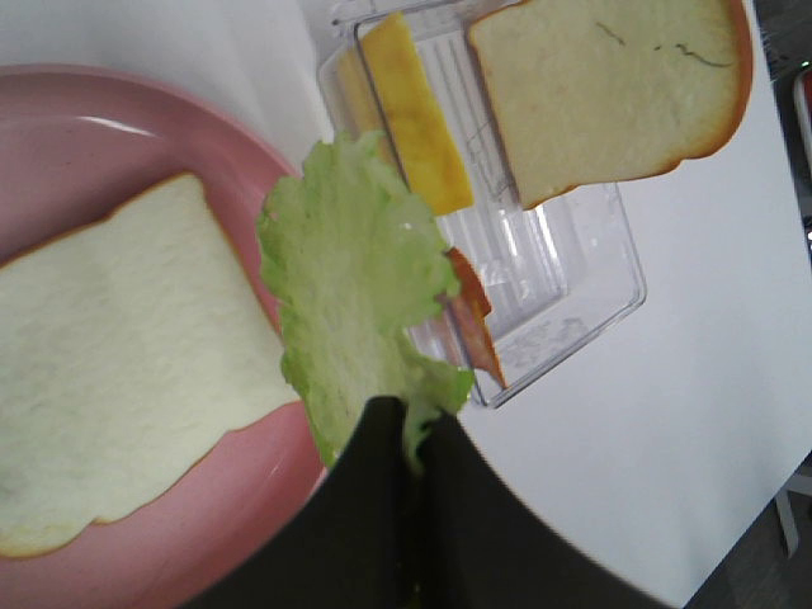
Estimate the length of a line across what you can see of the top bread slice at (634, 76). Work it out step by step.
Real span ≈ 13.3 cm
Opposite edges: (494, 113), (750, 46)
Span in the image = sqrt((750 - 494)^2 + (113 - 46)^2) = 265 px
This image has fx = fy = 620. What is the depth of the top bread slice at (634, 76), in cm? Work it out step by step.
Depth = focal length * real span / span in the image = 620 * 13.3 / 265 = 31.1 cm
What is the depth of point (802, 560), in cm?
196.2
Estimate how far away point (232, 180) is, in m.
0.273
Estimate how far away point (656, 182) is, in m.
0.453
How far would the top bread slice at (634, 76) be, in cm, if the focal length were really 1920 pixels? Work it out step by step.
Depth = focal length * real span / span in the image = 1920 * 13.3 / 265 = 96.4 cm
